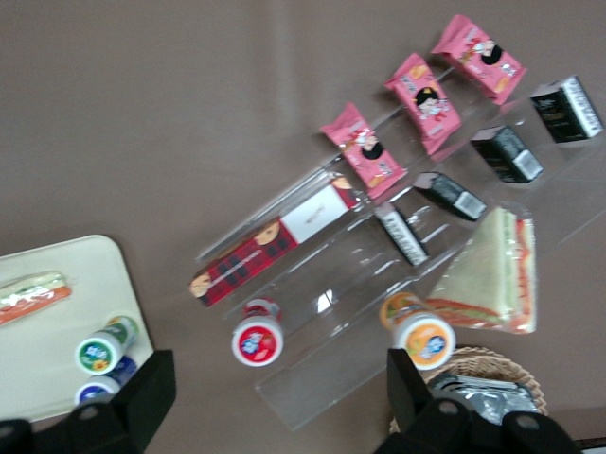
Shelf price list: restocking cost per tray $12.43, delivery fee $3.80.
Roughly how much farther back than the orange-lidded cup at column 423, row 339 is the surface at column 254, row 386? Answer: about 24.7 cm
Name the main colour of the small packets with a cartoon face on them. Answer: Pink
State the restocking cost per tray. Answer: The restocking cost per tray is $12.43.
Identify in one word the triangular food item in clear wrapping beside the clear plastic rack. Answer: Sandwich
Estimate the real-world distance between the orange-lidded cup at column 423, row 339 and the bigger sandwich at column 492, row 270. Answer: about 9.7 cm
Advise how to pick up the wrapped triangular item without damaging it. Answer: Grip it gently by its sides with light force so the soft bread and filling aren't squashed.
